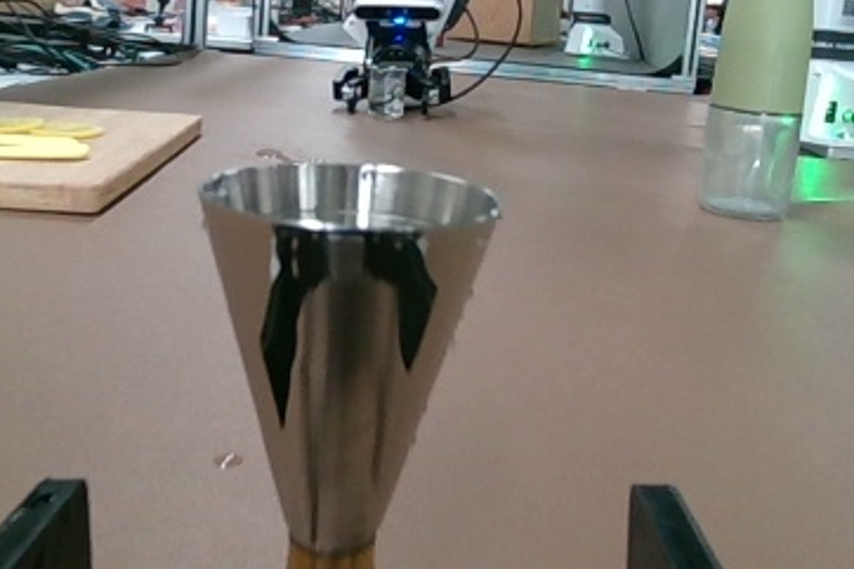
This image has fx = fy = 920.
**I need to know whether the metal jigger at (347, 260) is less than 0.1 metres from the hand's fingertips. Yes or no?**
Yes

